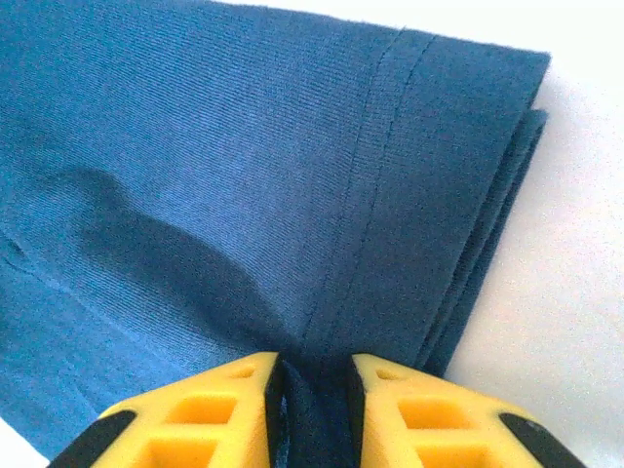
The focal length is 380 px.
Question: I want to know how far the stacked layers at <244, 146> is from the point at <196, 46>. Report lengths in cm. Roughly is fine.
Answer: I'd say 3 centimetres.

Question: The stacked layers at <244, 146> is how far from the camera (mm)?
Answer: Looks like 97 millimetres.

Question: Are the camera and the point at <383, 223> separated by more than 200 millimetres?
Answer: Nope

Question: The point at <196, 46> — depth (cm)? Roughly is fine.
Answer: Roughly 10 centimetres from the viewpoint.

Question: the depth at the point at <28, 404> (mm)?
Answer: Somewhere near 176 millimetres.

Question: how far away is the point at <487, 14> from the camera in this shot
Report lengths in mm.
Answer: 72 millimetres or so.

